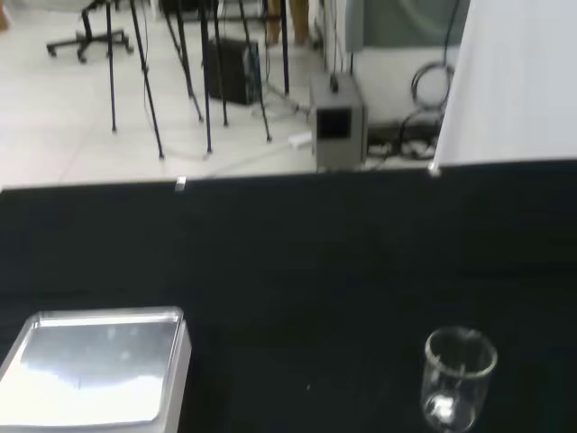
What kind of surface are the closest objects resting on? They are resting on a plain black surface, like a covered table.
Work out how far point <397, 41> is from the scale at <95, 367>. Round it. About 218 cm.
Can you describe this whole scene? A clear glass container and a shiny silver rectangular object sit on a black surface. Behind them is a pale floor with thin dark stand legs, a wheeled chair base, a grey box-shaped device and some cables. A white sheet or panel hangs at the upper right.
Is the scale at <95, 367> more than 100 cm from where the picture was taken? Return a boolean. False
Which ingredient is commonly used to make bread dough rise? Yeast
Estimate how far from the lens point <47, 159> is. Round it. About 287 cm.
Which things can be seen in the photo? Clear glass, silver rectangular object, black surface, thin stand legs, wheeled chair base, grey box, cables
which is deeper point <211, 197> or point <341, 64> Point <341, 64>.
